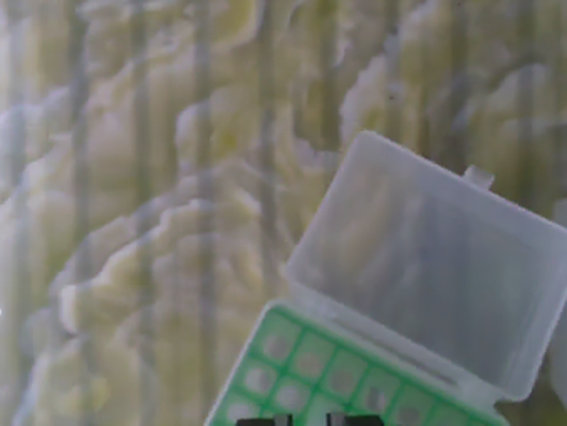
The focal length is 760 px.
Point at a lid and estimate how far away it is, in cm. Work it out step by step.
Location: (438, 269)
Opposite edges: (322, 204), (552, 326)
Apparent span = sqrt((552 - 322)^2 + (326 - 204)^2) = 260 px
True span: about 15.6 cm
Distance from the camera = focal length * true span / apparent span = 760 * 15.6 / 260 = 45.6 cm
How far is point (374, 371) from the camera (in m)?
0.339
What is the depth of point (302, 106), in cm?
47.1
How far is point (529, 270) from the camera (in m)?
0.460
